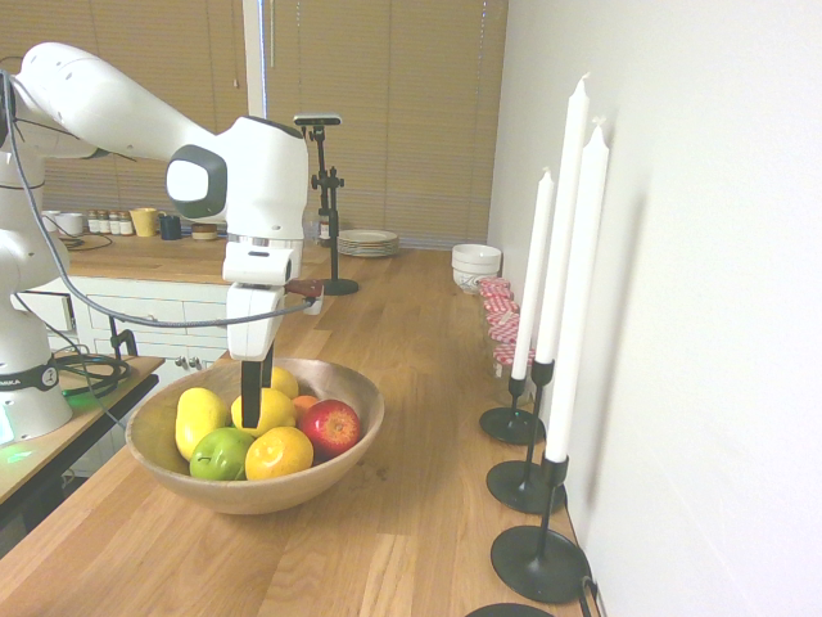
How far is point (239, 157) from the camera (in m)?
0.54
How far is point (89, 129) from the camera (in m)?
0.65
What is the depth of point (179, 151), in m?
0.57
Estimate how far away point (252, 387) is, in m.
0.57
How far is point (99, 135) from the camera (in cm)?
66.2
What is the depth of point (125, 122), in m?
0.66
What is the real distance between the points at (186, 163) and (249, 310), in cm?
19.0
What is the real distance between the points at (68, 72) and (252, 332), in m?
0.45
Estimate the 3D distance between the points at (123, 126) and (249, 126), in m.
0.25
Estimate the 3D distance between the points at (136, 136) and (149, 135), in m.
0.02
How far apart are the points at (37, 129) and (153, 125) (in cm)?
19.7
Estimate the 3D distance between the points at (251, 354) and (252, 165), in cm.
20.1
